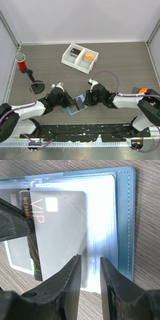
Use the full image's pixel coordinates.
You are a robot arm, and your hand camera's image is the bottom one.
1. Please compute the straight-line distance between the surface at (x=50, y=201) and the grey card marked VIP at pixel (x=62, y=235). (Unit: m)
About 0.030 m apart.
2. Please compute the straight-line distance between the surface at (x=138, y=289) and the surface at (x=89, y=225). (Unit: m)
About 0.074 m apart.
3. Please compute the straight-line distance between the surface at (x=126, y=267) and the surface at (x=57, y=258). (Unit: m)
About 0.064 m apart.
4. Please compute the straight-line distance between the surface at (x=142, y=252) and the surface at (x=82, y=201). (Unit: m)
About 0.061 m apart.
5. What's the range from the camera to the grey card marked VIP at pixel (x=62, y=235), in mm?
It's 160 mm away.
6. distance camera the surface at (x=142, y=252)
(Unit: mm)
Depth: 136 mm.
